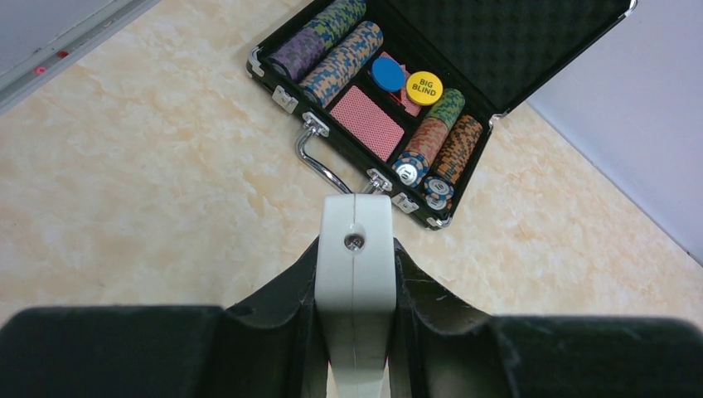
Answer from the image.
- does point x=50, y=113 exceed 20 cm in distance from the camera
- yes
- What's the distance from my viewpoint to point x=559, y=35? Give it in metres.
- 0.460 m
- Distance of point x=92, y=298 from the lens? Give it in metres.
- 0.287 m
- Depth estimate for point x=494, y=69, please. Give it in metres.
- 0.508 m
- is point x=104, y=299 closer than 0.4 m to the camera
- yes
